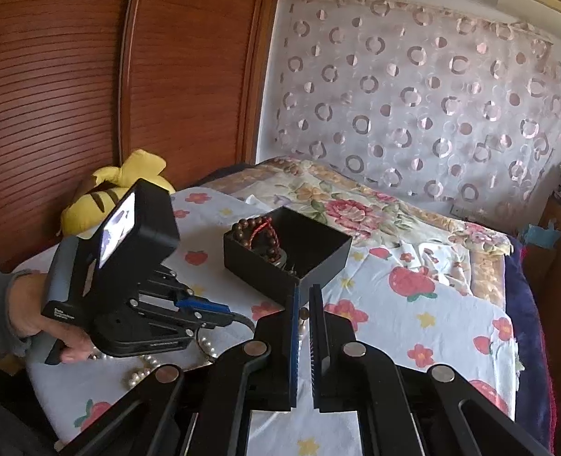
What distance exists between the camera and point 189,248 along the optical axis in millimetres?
426

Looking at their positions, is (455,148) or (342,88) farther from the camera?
(342,88)

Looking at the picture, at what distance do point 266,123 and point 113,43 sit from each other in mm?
1823

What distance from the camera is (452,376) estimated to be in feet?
0.197

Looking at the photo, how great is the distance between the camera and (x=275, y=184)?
4.212 feet

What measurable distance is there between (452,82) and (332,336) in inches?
83.67

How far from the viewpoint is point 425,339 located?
0.301m

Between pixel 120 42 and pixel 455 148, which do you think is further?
pixel 455 148

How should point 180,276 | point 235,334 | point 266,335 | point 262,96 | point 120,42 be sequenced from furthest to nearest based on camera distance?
point 262,96 > point 120,42 > point 180,276 > point 235,334 > point 266,335

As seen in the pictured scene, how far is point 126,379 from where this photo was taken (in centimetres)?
22.3

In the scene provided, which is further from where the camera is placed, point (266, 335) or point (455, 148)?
point (455, 148)

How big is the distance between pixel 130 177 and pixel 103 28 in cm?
53.5

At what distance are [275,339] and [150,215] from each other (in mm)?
120

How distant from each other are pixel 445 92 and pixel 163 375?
2.158 meters

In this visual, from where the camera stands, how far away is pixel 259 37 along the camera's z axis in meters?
1.217

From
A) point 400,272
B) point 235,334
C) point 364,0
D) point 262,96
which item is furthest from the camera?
point 262,96

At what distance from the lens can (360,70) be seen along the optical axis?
1831mm

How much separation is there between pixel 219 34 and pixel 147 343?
1.272 m

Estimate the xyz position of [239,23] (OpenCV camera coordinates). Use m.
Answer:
(-0.218, -0.962, 1.077)

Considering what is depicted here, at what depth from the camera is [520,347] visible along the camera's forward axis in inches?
22.00

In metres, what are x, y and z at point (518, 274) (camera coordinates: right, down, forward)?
(0.991, 0.204, 0.866)

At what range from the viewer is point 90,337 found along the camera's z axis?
0.523ft

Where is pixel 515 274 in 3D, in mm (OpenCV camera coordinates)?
(974, 202, 868)
